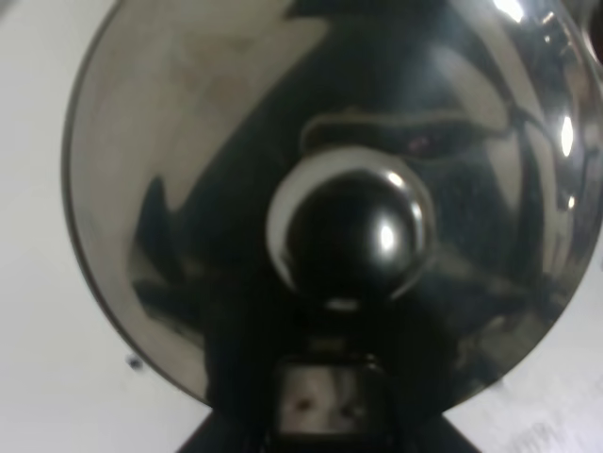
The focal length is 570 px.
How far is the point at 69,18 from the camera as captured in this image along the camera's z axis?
34.1 cm

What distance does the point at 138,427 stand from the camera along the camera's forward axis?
34.0cm

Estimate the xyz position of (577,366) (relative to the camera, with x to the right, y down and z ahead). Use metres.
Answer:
(0.139, 0.072, 0.292)

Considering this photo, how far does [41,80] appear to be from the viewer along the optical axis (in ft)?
1.15

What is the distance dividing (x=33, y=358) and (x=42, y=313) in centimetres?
3.0

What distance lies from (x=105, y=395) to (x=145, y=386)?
0.03m

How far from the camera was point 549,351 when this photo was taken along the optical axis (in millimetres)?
295

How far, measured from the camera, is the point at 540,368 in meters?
0.30

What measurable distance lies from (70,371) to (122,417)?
44mm

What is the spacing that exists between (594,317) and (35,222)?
319mm

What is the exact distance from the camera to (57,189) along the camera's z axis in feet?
1.15

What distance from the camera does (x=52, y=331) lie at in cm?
35.3

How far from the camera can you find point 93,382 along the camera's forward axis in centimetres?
34.8

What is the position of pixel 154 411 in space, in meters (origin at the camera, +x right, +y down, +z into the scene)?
(-0.085, 0.110, 0.336)

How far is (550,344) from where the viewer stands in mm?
294

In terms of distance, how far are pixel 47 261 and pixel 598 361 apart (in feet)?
1.03

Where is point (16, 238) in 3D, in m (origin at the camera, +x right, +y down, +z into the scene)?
(-0.176, 0.009, 0.357)

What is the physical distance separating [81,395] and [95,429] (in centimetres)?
2.2
